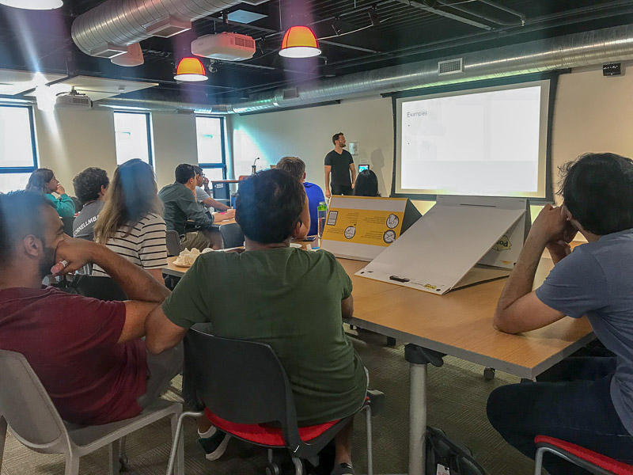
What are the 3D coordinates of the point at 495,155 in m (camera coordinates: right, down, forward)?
(2.30, -1.05, 6.15)

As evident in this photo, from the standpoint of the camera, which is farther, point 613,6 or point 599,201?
point 613,6

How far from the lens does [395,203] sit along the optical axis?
2463 millimetres

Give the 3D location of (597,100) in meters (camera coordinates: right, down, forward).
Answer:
(3.13, -1.52, 5.34)

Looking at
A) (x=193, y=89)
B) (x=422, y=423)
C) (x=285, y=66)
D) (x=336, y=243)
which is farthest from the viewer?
(x=193, y=89)

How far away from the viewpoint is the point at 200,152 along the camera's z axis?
10.4 metres

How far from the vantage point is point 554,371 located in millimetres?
1744

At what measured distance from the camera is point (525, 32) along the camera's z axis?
5543 millimetres

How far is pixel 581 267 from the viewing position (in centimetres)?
122

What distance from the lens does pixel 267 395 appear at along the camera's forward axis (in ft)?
4.15

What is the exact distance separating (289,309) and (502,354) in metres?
0.58

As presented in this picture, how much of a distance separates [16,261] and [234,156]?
959 cm

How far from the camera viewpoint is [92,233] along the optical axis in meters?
2.95

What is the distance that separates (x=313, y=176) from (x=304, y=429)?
755 centimetres

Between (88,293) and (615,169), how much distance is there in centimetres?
201

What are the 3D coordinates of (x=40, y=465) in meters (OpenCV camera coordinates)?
(-1.18, 0.98, 2.05)

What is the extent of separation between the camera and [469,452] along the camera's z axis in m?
1.55

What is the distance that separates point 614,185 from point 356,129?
269 inches

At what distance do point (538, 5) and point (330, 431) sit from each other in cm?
518

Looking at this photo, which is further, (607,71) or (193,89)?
(193,89)

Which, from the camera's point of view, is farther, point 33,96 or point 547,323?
point 33,96

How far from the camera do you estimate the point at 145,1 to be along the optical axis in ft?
12.1

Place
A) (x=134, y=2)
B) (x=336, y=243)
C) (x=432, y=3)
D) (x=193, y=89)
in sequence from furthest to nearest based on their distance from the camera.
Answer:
(x=193, y=89)
(x=432, y=3)
(x=134, y=2)
(x=336, y=243)
